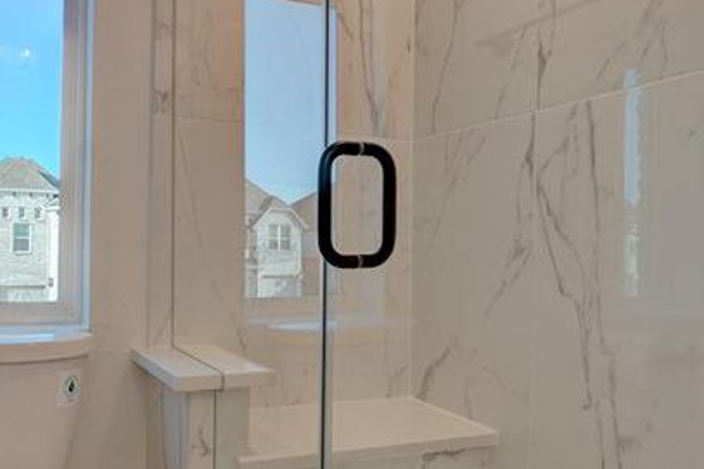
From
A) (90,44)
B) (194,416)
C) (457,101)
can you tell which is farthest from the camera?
(457,101)

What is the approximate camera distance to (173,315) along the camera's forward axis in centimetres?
160

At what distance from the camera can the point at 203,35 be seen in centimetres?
159

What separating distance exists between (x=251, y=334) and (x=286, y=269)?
20 cm

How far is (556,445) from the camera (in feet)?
5.15

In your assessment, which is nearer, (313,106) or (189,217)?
(313,106)

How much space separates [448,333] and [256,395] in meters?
0.63

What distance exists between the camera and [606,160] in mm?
1520

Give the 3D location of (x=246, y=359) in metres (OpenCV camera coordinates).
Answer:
(-0.25, 0.29, 1.44)

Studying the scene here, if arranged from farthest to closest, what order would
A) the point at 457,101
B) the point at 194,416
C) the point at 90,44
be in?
the point at 457,101 → the point at 90,44 → the point at 194,416

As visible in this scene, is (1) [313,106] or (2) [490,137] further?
(2) [490,137]

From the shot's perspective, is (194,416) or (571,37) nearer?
(194,416)

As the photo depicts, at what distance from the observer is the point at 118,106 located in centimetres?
156

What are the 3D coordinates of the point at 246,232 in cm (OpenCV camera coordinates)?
(-27, 0, 152)

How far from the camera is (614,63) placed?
1513 mm

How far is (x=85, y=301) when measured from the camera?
1.52 meters

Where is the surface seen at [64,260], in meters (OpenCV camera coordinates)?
(-0.79, 0.07, 1.60)

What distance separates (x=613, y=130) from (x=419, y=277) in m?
0.58

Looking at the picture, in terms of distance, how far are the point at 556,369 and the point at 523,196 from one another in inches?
16.8

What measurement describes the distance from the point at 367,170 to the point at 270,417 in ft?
1.99

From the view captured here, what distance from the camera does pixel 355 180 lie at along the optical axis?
1448mm

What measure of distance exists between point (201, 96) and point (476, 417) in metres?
1.10

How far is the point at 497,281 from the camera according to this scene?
1733 mm
